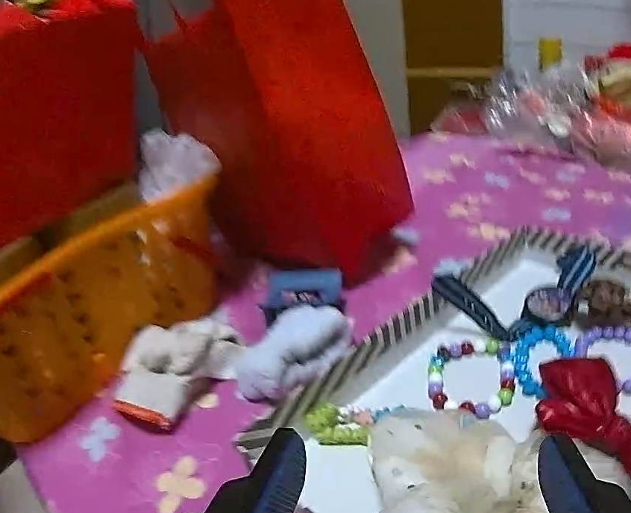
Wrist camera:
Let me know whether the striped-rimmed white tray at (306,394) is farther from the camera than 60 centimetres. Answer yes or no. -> no
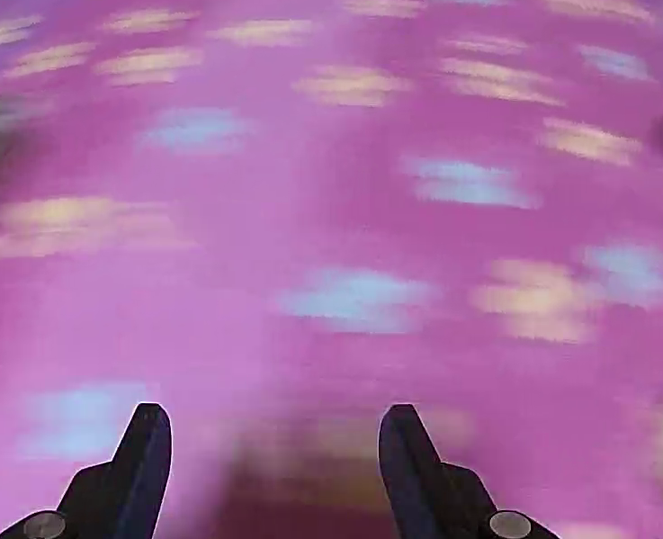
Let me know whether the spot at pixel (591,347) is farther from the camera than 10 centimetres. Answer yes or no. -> yes
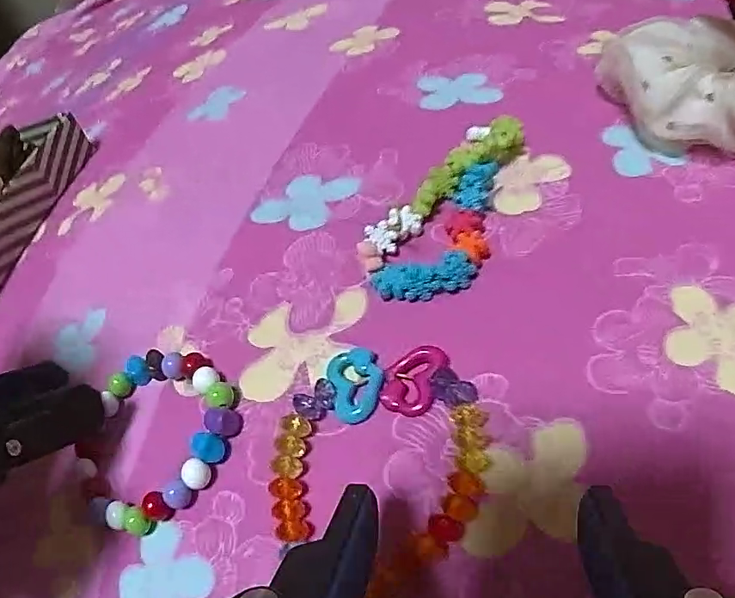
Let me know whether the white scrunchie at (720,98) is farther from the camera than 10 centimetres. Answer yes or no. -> yes
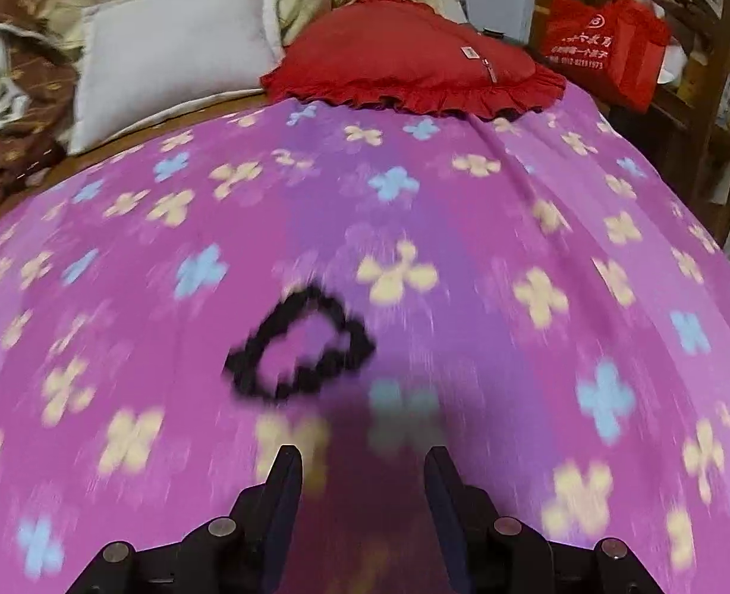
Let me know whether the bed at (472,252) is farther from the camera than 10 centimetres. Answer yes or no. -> yes
